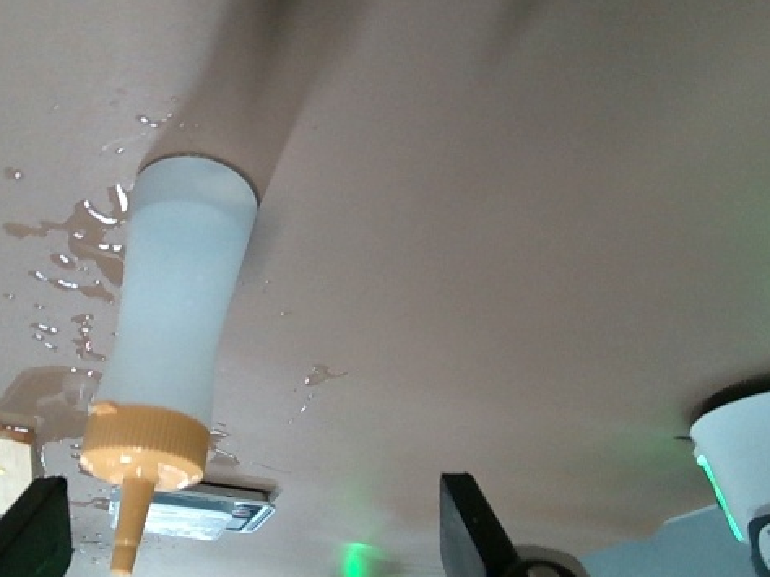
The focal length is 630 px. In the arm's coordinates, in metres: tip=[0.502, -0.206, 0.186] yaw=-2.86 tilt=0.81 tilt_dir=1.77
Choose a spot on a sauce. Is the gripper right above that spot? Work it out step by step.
Sauce: at (187, 298)
Where the gripper would land: (305, 42)
Offset right in the picture ≈ -0.050 m
Offset up in the picture ≈ -0.083 m
Picture right, in the arm's axes = (cos(yaw), sin(yaw)) = (cos(-2.86), sin(-2.86)) = (-0.961, -0.278)
Picture up, in the arm's axes = (-sin(yaw), cos(yaw)) = (0.278, -0.961)
Move = offset right · picture right + offset up · picture up = -0.050 · (-0.961, -0.278) + (-0.083) · (0.278, -0.961) = (0.025, 0.094) m
New position = tip + move = (0.502, -0.206) + (0.025, 0.094) = (0.527, -0.112) m
Distance to move = √(0.025² + 0.094²) = 0.097 m
Lined up (within 0.02 m)? 0.097 ≥ 0.02, so no
